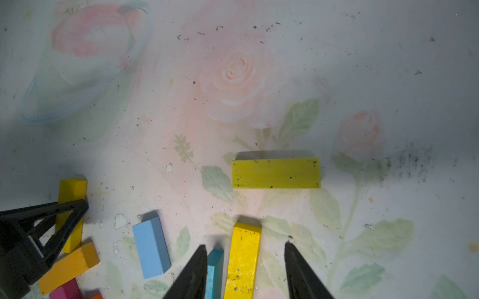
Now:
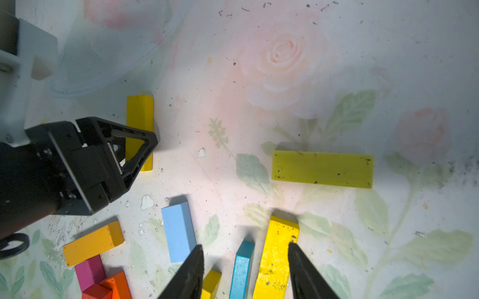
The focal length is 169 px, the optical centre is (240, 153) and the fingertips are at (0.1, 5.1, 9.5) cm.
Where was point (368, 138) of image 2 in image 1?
[316, 142]
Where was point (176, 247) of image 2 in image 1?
[148, 263]
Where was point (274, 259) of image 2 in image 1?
[240, 264]
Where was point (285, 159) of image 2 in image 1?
[243, 167]
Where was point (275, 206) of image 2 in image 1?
[240, 213]
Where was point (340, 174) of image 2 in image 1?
[292, 177]
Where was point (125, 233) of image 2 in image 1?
[100, 254]
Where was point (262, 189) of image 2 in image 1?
[226, 198]
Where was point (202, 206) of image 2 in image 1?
[173, 220]
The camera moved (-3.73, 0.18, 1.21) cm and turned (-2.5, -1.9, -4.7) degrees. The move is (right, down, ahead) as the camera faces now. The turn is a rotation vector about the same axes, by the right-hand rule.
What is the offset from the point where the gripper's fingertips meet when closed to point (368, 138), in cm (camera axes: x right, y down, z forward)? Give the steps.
Same point in image 1: (316, 142)
Lens distortion: small
With the camera's turn undone = (316, 142) rotated by (2.5, 1.9, 4.7) degrees = (324, 141)
Parallax in x = 324 - 368 = -44 px
Pixels from centre = 324 - 240 = 84 px
Depth = (focal length · move right - pixels from centre · move ahead) / parallax = (169 · (-3.73) - 84 · 1.21) / (-44) = (-630.37 - 101.64) / (-44) = -732.01 / (-44) = 16.6 cm
Right of the camera = (x - centre x) · depth / focal length = (368 - 240) · 16.6 / 169 = 12.6 cm
Down from the camera = (y - centre y) · depth / focal length = (138 - 153) · 16.6 / 169 = -1.5 cm
From the fingertips = (right, down, depth) - fingertips = (12.6, -1.5, 16.6) - (0.1, 5.1, 9.5) = (12.5, -6.6, 7.1) cm
Is that point where the fingertips would close? no
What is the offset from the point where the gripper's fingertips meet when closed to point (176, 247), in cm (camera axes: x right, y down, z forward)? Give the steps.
Same point in image 1: (148, 263)
Lens distortion: small
With the camera's turn undone = (148, 263) rotated by (2.5, 1.9, 4.7) degrees = (149, 244)
Parallax in x = 149 - 176 = -27 px
Pixels from centre = 149 - 240 = -91 px
Depth = (focal length · move right - pixels from centre · move ahead) / parallax = (169 · (-3.73) - (-91) · 1.21) / (-27) = (-630.37 - (-110.11)) / (-27) = -520.26 / (-27) = 19.3 cm
Right of the camera ≈ -7.3 cm
Down from the camera ≈ 10.0 cm
From the fingertips = (right, down, depth) - fingertips = (-7.3, 10.0, 19.3) - (0.1, 5.1, 9.5) = (-7.4, 4.9, 9.8) cm
Is that point where the fingertips would close? no
